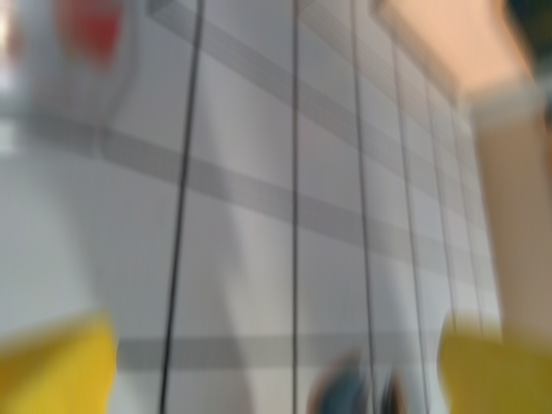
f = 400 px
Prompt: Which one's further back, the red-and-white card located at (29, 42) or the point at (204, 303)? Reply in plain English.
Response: Of the red-and-white card located at (29, 42) and the point at (204, 303), the one farther from the camera is the point at (204, 303).

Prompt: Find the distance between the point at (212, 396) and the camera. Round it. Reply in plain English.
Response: Measured from the camera, the point at (212, 396) is 0.22 m away.

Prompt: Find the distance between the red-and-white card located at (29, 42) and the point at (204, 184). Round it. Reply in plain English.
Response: The actual distance between the red-and-white card located at (29, 42) and the point at (204, 184) is close to 0.12 m.

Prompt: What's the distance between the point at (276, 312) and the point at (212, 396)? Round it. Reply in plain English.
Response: Between the point at (276, 312) and the point at (212, 396), the distance is 0.07 m.

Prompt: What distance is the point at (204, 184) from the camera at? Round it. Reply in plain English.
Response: The point at (204, 184) has a depth from the camera of 0.24 m.

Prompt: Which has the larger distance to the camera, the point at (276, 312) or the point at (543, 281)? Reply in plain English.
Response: Given the point at (276, 312) and the point at (543, 281), the farther one from the lens is the point at (543, 281).

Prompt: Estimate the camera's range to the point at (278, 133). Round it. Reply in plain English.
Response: The camera is separated from the point at (278, 133) by 0.31 m.

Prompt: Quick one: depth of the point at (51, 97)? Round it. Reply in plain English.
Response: The point at (51, 97) lies at roughly 0.16 m from the camera.

